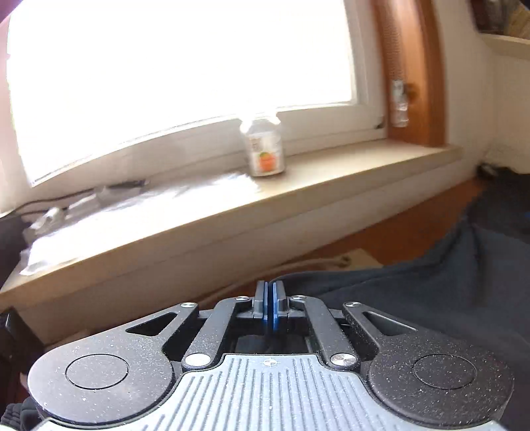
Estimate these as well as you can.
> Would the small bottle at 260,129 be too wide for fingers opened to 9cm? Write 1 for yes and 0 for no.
0
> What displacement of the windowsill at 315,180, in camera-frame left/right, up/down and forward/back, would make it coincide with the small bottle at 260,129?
left: 6.0cm, up: 6.0cm and forward: 0.4cm
